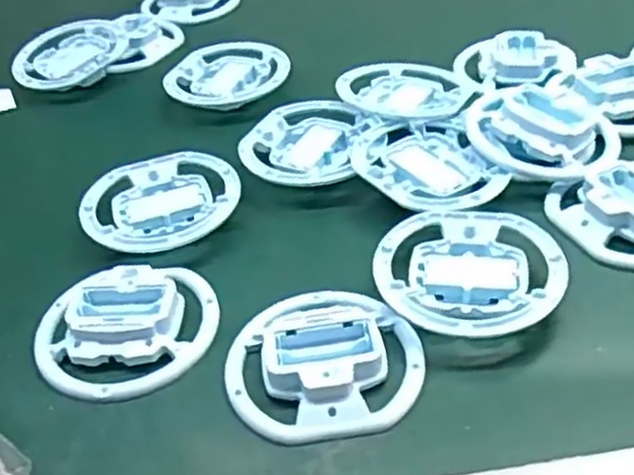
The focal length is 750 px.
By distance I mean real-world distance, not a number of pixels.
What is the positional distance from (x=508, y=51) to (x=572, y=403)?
36.4 cm

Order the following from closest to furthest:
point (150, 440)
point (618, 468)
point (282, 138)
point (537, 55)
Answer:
point (618, 468)
point (150, 440)
point (282, 138)
point (537, 55)

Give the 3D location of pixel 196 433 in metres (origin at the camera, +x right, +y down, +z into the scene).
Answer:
(-0.062, 0.101, 0.387)

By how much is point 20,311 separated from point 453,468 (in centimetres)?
27.1

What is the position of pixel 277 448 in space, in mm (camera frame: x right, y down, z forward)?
(-20, 105, 372)

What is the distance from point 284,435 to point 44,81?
467mm

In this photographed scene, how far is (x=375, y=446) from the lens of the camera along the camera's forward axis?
36.8cm

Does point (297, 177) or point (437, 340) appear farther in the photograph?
point (297, 177)

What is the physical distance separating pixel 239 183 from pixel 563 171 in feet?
0.726

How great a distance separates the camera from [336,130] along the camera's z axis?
1.906ft

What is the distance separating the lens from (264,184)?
0.531 meters

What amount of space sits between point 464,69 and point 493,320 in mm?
321

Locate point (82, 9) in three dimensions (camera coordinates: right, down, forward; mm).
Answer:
(-280, -271, 897)

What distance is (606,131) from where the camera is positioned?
1.777 ft

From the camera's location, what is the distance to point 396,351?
409mm

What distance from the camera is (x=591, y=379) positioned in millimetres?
393

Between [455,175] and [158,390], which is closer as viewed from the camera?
[158,390]

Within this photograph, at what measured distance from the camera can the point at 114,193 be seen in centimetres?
53.5

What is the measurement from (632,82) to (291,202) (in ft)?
0.918

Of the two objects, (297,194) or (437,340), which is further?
(297,194)

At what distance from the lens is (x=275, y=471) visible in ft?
1.193

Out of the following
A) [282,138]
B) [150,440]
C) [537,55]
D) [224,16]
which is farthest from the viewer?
[224,16]

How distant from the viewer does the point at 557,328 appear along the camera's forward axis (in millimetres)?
417
